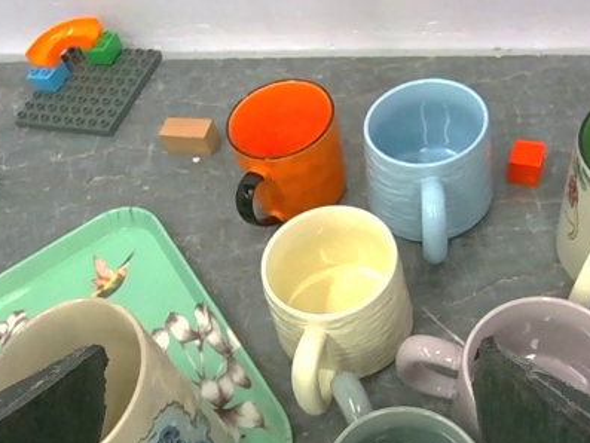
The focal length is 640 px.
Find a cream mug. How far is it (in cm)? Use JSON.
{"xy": [332, 272], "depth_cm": 49.9}
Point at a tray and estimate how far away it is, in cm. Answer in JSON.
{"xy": [116, 260], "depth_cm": 56.7}
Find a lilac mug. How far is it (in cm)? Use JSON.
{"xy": [541, 327], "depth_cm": 39.0}
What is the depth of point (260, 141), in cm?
52.8
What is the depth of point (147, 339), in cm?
30.9
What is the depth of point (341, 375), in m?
0.385
